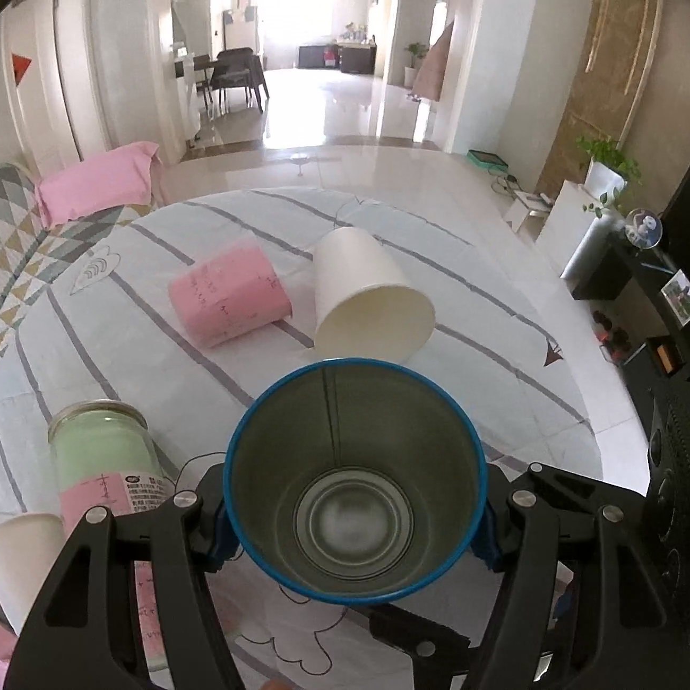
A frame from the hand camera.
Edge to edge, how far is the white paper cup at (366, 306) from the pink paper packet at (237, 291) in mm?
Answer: 19mm
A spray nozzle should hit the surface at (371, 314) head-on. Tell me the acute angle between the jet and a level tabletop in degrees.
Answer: 4°
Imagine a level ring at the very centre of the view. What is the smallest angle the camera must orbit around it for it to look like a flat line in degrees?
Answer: 55°
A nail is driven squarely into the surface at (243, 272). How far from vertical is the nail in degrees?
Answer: 27°
